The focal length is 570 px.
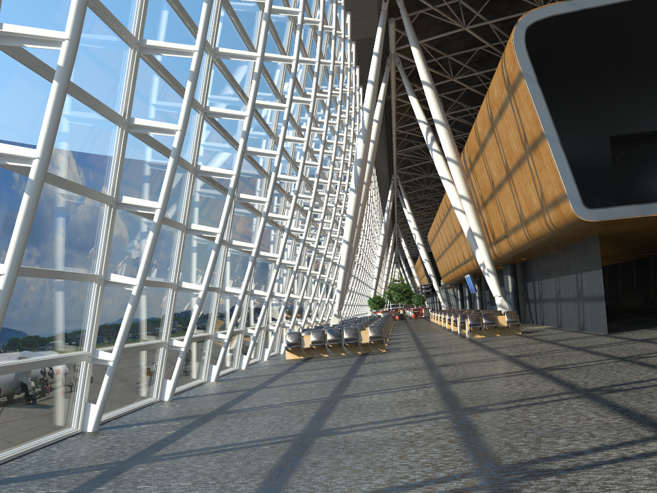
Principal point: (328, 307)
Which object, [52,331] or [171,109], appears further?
[171,109]

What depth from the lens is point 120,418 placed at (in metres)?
9.10

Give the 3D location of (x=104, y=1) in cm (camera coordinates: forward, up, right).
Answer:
(717, 388, -283)

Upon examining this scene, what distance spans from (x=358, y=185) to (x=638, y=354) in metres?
15.4

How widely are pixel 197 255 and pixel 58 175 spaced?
199 inches

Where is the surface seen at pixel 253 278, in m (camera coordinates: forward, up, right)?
(16.54, 0.85, -2.19)

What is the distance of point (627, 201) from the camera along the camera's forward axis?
21.4m

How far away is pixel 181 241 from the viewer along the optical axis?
10749mm

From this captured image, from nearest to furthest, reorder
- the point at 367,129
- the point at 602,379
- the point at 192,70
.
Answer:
the point at 192,70 < the point at 602,379 < the point at 367,129

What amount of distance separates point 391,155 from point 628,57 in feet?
106

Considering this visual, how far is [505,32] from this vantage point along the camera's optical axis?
1374 inches

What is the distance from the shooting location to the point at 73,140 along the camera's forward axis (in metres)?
7.00

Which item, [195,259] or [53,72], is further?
[195,259]

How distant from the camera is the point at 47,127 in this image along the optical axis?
17.2 feet

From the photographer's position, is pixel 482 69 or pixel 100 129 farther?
pixel 482 69

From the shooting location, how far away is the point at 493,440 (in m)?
5.56

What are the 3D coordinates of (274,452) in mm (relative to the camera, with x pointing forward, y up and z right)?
(5855, -1499, -561)

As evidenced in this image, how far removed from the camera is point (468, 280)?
37.1 meters

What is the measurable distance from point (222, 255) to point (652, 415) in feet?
32.0

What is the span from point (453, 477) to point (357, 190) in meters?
21.2

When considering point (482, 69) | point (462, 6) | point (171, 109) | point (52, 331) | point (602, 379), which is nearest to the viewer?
point (52, 331)

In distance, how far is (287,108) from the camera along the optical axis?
13.2 m

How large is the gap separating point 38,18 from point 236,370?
36.1 feet
